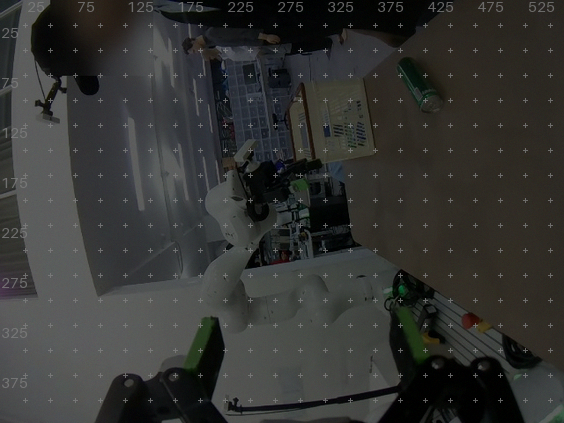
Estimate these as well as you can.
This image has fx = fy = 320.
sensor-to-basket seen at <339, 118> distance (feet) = 3.0
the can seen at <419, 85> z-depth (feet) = 1.8
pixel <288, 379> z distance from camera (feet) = 7.2
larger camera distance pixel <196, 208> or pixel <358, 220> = pixel <196, 208>
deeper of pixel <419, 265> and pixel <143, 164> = pixel <143, 164>
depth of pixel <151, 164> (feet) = 12.2
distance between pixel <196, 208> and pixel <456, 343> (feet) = 17.1
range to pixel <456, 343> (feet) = 2.6
